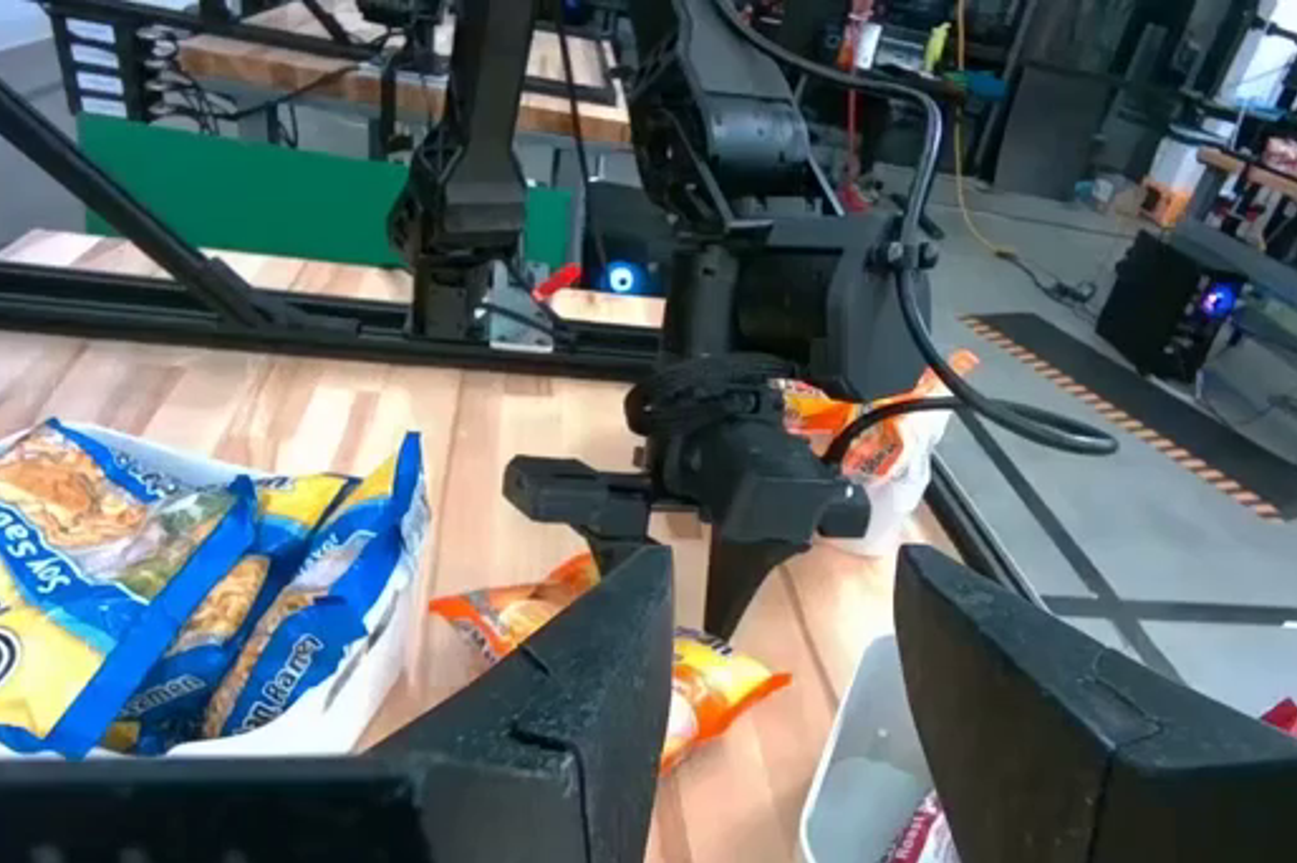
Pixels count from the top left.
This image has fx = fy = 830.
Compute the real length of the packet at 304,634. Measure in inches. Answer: roughly 4.5 in
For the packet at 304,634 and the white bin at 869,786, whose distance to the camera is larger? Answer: the white bin
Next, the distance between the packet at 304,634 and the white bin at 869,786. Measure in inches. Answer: roughly 10.4 in
